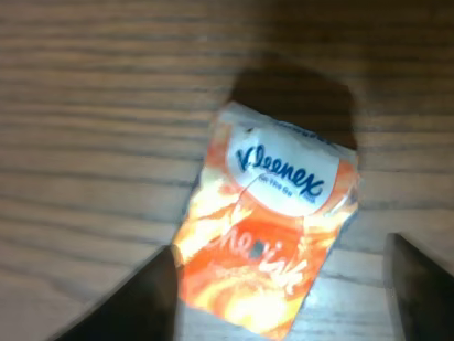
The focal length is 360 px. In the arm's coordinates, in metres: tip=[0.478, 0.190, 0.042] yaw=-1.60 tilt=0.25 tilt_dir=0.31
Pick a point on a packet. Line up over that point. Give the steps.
Packet: at (271, 208)
Spot straight below the gripper: (278, 244)
Error right in the image ≈ -0.002 m
Error up in the image ≈ 0.012 m
Image right, in the arm's axes = (cos(yaw), sin(yaw)) = (cos(-1.60), sin(-1.60)) = (-0.029, -1.000)
Image up, in the arm's axes = (-sin(yaw), cos(yaw)) = (1.000, -0.029)
Move = error right × image right + error up × image up = -0.002 × (-0.029, -1.000) + 0.012 × (1.000, -0.029) = (0.012, 0.002) m
Target = tip + move = (0.478, 0.190) + (0.012, 0.002) = (0.490, 0.192) m
Distance to move = √(0.012² + 0.002²) = 0.012 m
Lined up before the move (within 0.02 m)? 0.012 < 0.02, so yes
